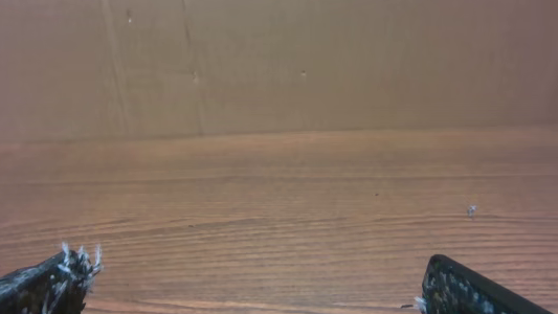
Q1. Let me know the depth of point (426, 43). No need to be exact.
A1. 56 cm, roughly.

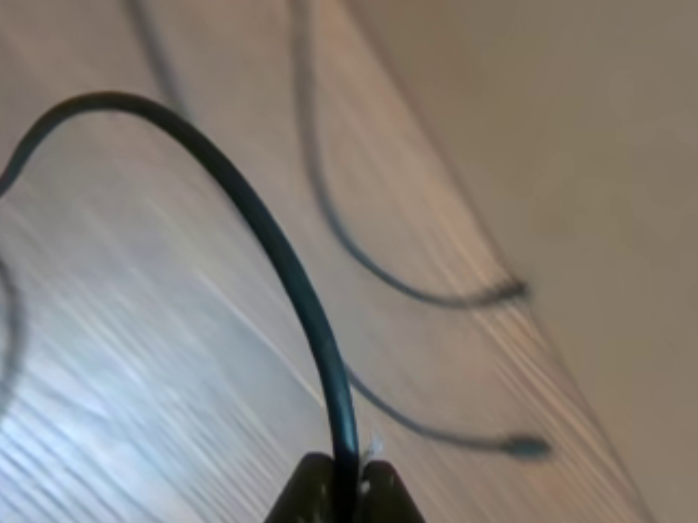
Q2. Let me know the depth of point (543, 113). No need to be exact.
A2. 38 cm, roughly.

